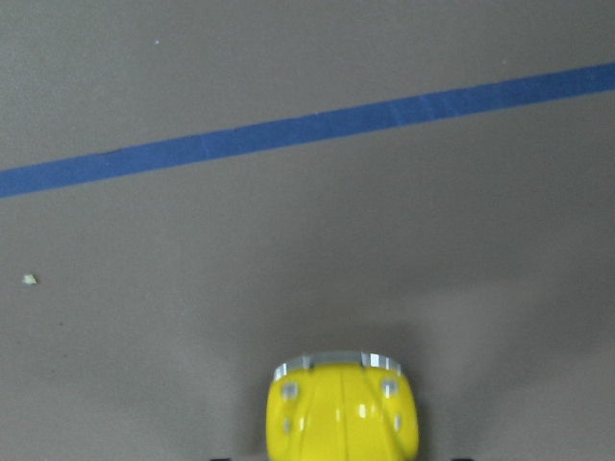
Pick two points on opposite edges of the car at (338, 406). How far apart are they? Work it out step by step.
Actual span ≈ 4.8 cm
Edge pixels: (266, 406), (415, 406)
Apparent span = 415 - 266 = 149 px
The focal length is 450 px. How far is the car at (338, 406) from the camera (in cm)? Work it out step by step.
Depth = focal length · actual span / apparent span = 450 · 4.8 / 149 = 14.5 cm
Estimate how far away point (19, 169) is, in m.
0.170
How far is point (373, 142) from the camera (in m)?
0.168
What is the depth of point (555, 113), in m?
0.168
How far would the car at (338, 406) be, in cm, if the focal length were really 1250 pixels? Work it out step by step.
Depth = focal length · actual span / apparent span = 1250 · 4.8 / 149 = 40.3 cm
